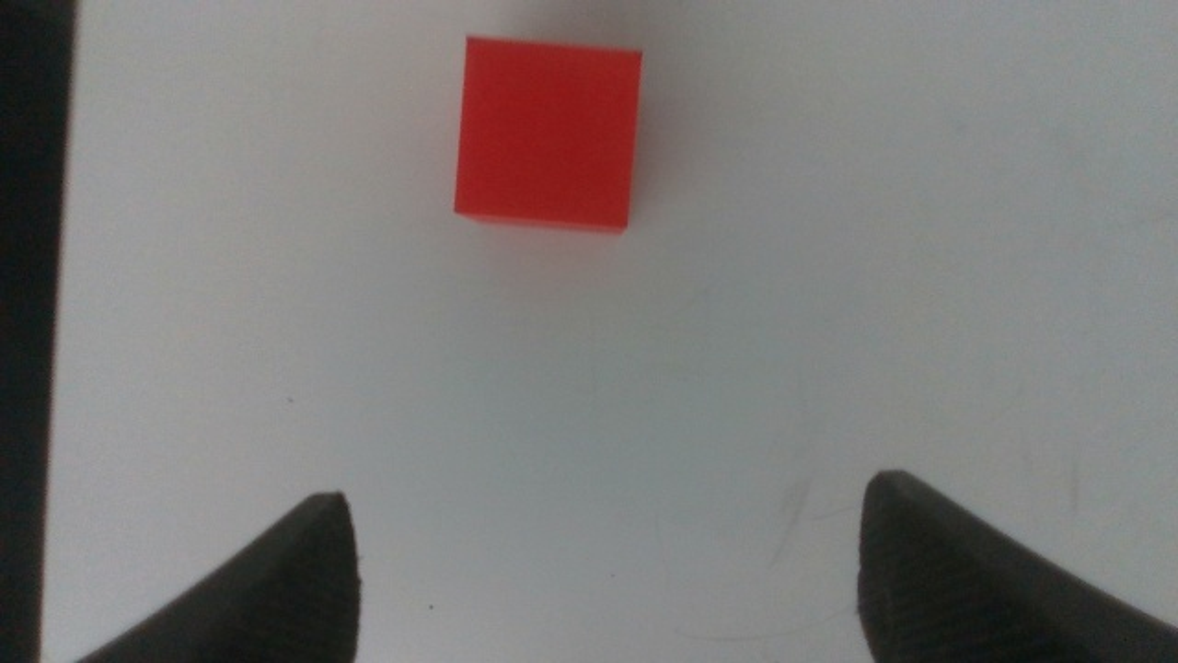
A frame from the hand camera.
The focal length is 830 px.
[request] With the gripper opened to 3 centimeters, will the red cube at (x=549, y=127) fit between the fingers? Return a boolean.
[reply] false
[request] Next: the dark strip at (x=28, y=332) or the red cube at (x=549, y=127), which is closer to the camera? Reply in plain English.
[reply] Comparing the dark strip at (x=28, y=332) with the red cube at (x=549, y=127), the nearer to the camera is the red cube.
